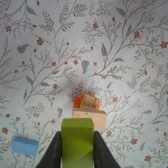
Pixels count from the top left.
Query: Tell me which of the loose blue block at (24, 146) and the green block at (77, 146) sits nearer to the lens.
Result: The green block.
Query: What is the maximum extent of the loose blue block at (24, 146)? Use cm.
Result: 6.3 cm.
